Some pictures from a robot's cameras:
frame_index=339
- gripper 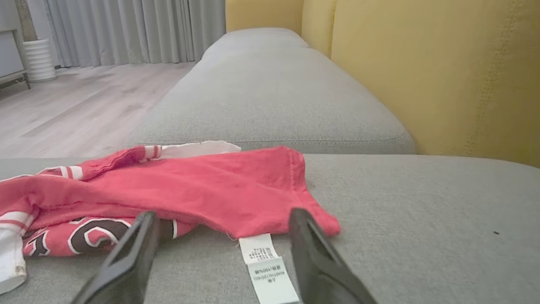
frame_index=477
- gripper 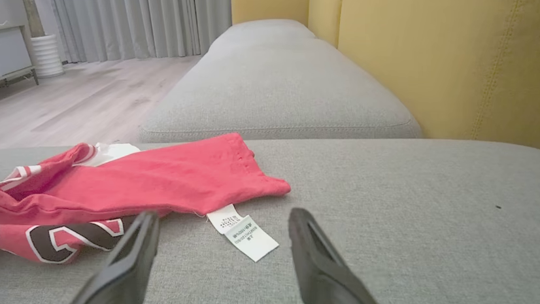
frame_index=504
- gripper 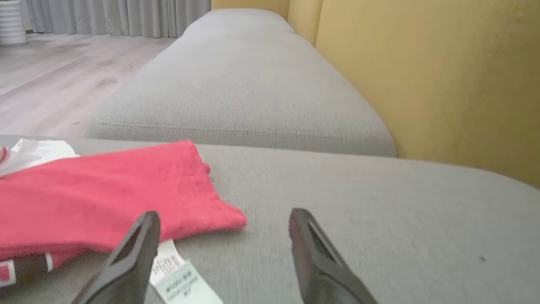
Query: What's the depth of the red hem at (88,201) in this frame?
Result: 0.7 ft
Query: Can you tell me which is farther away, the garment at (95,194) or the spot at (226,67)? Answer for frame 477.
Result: the spot at (226,67)
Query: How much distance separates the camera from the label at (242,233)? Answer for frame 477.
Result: 0.8 ft
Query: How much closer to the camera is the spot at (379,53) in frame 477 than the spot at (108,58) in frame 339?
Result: 8.7 ft
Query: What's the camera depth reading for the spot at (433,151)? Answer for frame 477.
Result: 1.4 ft
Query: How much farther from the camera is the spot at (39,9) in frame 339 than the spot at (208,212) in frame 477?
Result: 10.1 ft
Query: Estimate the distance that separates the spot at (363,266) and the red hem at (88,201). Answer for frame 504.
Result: 0.6 ft
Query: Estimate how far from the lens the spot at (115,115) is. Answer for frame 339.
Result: 6.1 ft
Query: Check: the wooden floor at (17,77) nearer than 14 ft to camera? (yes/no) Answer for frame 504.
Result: yes
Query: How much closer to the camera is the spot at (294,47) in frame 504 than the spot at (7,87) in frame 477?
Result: 5.1 ft
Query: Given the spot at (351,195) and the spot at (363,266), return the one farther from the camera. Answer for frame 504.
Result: the spot at (351,195)
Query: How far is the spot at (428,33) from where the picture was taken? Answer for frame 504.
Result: 2.0 ft
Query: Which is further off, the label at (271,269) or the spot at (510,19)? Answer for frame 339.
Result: the spot at (510,19)
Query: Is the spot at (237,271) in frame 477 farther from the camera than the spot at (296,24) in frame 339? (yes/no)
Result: no
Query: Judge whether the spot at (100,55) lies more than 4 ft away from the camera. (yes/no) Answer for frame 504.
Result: yes
